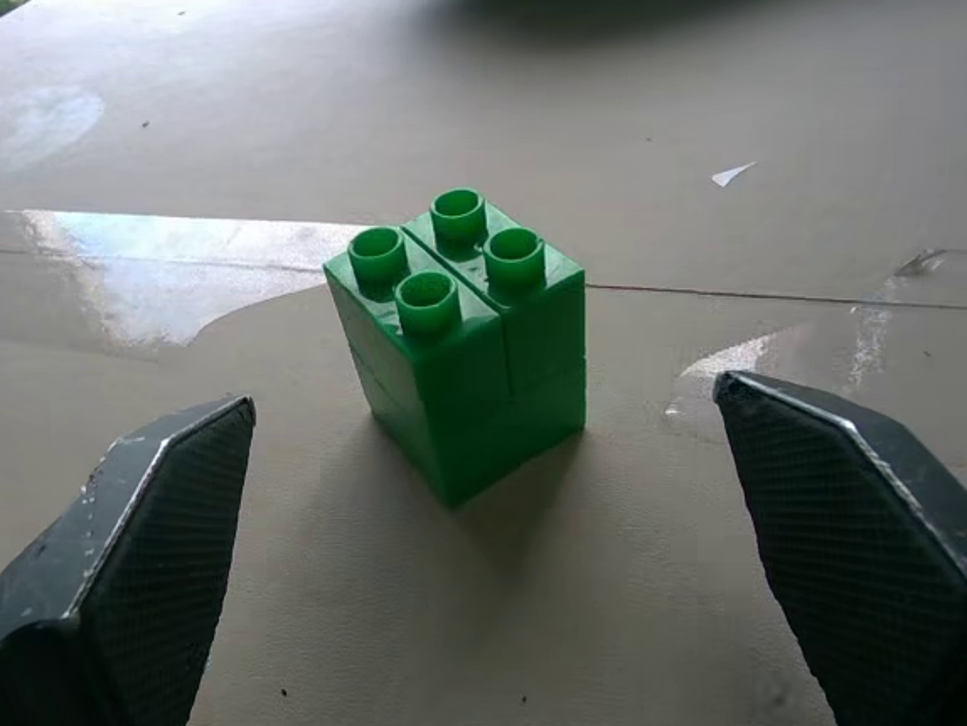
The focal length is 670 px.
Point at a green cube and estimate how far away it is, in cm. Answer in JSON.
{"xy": [459, 337], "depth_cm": 10.4}
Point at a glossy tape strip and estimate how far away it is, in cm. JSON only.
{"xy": [110, 266], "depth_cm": 23.0}
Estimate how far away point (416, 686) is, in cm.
10.7
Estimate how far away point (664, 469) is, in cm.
13.0
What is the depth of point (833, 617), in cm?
7.3
